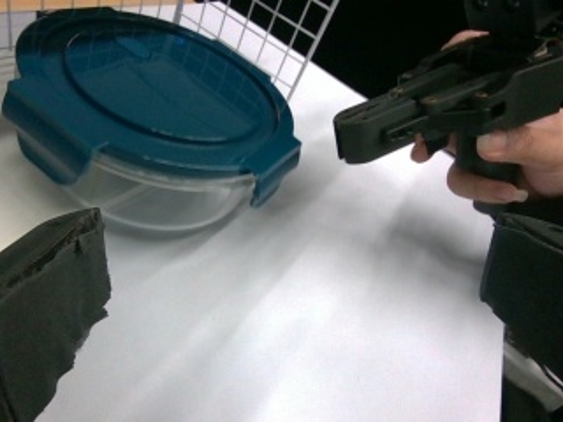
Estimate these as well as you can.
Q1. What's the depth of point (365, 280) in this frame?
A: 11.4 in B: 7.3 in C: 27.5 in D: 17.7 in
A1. A

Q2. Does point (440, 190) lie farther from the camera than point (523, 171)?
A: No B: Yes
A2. B

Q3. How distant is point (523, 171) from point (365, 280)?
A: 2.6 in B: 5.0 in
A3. B

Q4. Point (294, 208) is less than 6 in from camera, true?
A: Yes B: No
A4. B

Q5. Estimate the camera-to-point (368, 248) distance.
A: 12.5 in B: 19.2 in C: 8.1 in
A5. A

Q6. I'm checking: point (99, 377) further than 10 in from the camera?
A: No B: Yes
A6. A

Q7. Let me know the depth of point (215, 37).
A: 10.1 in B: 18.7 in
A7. B

